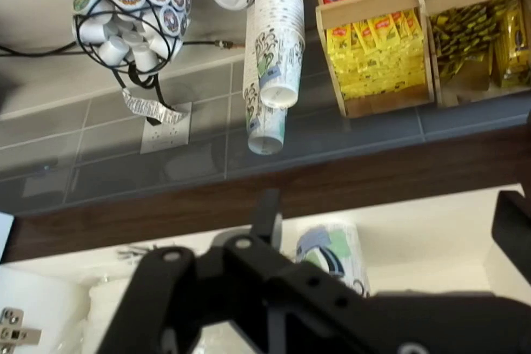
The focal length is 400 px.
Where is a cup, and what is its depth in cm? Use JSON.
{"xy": [113, 50], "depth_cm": 72.7}
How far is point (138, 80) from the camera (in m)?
0.843
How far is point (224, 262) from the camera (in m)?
0.111
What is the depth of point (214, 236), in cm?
38.8
